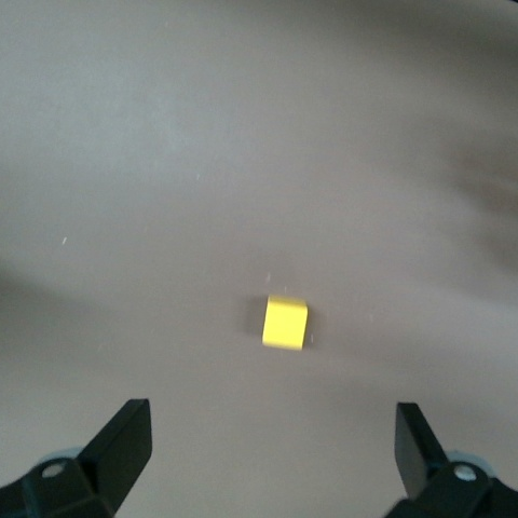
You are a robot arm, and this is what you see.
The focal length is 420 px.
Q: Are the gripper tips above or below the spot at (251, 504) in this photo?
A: In the photo, the gripper tips are above the spot at (251, 504).
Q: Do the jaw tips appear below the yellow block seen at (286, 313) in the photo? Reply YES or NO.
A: YES.
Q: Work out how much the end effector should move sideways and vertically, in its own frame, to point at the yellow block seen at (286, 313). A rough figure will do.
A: It's 1 cm to the left and 5 cm down in the gripper's frame.
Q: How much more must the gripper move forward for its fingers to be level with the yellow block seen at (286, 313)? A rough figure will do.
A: Roughly 35 cm ahead of the tips.
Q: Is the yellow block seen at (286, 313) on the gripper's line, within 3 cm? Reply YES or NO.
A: NO
